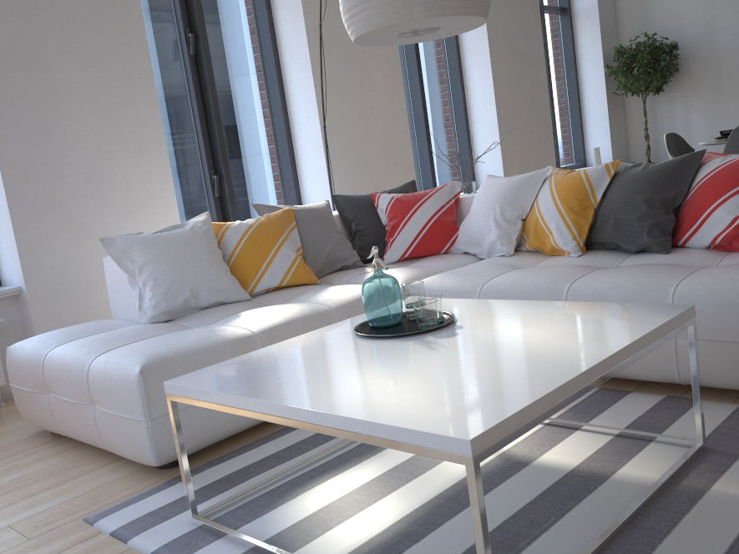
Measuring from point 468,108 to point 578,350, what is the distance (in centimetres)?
580

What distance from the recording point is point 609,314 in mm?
2140

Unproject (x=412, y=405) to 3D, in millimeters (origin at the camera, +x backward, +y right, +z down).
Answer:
(-1598, 92, 279)

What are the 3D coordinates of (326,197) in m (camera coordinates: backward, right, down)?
(-5.61, -0.33, -0.60)

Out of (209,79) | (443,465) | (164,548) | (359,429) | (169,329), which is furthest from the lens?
(209,79)

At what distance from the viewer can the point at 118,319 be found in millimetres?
3644

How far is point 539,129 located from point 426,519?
6256 mm

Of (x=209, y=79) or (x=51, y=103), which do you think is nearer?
(x=51, y=103)

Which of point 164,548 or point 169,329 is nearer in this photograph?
point 164,548

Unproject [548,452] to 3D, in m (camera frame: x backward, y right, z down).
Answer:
(-2.30, 0.56, 0.55)

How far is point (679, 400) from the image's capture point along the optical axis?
2582mm

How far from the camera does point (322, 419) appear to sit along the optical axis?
165 centimetres

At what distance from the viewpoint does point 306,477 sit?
2.39m

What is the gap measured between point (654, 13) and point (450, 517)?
26.7 ft

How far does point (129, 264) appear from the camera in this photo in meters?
3.36

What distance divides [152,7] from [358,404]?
4241 millimetres

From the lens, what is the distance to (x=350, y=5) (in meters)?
2.78

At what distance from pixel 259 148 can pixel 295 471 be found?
3663mm

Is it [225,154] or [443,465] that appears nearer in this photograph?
[443,465]

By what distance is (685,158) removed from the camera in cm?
318

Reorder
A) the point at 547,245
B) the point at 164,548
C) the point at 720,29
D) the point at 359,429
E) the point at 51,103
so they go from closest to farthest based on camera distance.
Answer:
the point at 359,429, the point at 164,548, the point at 547,245, the point at 51,103, the point at 720,29

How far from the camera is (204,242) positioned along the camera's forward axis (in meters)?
3.47

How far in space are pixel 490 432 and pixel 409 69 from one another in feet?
19.3
